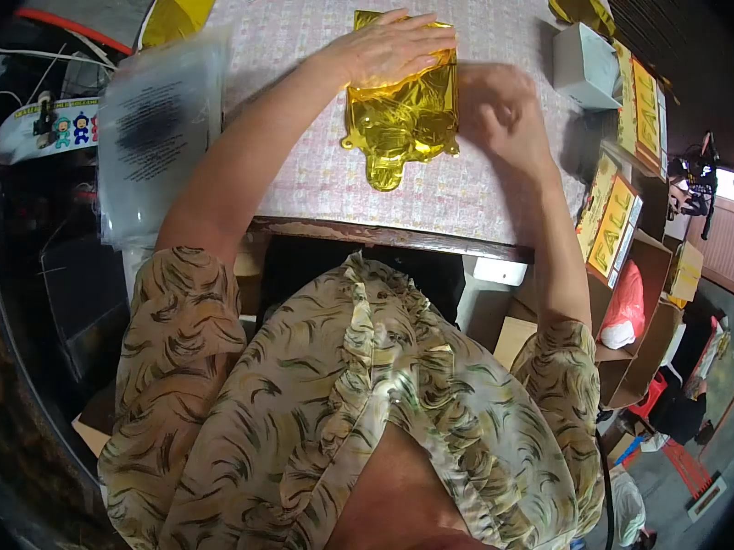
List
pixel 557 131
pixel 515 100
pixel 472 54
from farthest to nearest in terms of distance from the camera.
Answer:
pixel 557 131
pixel 472 54
pixel 515 100

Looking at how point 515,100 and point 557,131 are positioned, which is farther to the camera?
point 557,131

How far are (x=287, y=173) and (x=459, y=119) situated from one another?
225 millimetres

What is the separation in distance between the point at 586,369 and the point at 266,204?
430 mm

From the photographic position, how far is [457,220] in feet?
1.122

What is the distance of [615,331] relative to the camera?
0.704 metres

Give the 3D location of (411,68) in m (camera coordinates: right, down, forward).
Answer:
(0.055, -0.246, 0.270)

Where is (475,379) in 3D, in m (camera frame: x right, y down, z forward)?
(0.094, 0.090, 0.221)

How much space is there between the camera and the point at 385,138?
309 millimetres

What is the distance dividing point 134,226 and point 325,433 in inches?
14.05

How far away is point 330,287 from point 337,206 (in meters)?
0.098

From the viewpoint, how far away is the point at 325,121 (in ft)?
0.988

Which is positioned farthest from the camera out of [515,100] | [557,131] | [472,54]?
[557,131]

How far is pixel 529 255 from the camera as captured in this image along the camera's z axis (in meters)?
0.362

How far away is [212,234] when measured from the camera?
217 mm

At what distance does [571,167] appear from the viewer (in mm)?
326

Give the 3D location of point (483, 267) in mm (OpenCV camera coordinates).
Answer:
(416, -27, 950)

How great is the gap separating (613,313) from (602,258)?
2.031 feet

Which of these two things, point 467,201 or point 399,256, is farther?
point 399,256

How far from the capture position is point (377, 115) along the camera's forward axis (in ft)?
0.986

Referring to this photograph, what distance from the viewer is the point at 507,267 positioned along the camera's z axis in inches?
38.51

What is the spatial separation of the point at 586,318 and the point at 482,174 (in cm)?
23.7
